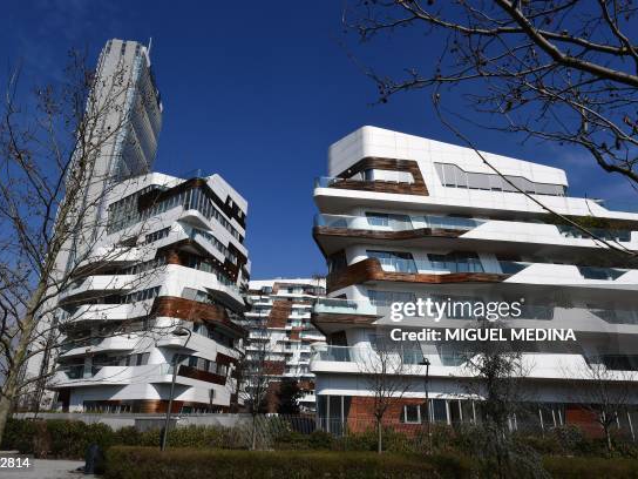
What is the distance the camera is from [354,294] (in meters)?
26.9

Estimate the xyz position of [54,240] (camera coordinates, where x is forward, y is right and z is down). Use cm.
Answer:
(779, -455, 1)

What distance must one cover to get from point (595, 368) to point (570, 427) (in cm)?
438

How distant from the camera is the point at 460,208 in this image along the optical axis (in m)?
29.8

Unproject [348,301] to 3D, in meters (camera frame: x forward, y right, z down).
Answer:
(25.61, 1.67, 3.45)

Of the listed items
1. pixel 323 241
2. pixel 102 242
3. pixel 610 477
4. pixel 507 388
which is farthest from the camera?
pixel 102 242

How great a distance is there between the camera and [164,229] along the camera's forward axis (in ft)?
122

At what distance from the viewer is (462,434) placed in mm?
18546

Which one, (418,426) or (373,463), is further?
(418,426)

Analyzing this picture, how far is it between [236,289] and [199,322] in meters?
6.23

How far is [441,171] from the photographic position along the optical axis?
31.2m

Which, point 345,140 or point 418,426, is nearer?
point 418,426

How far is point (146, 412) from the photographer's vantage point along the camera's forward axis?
1210 inches

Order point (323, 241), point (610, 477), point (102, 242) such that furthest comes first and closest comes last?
point (102, 242) > point (323, 241) > point (610, 477)

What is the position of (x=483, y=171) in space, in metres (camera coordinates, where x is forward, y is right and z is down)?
(32.12, 11.52, -4.72)

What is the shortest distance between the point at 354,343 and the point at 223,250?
19.9 meters

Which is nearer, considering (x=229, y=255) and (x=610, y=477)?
(x=610, y=477)

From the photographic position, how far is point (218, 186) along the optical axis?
42.7 meters

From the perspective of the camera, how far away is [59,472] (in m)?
15.8

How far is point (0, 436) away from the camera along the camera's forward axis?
7060mm

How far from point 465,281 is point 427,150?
9.93m

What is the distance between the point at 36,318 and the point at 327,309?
18096 mm

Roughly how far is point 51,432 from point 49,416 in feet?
37.3
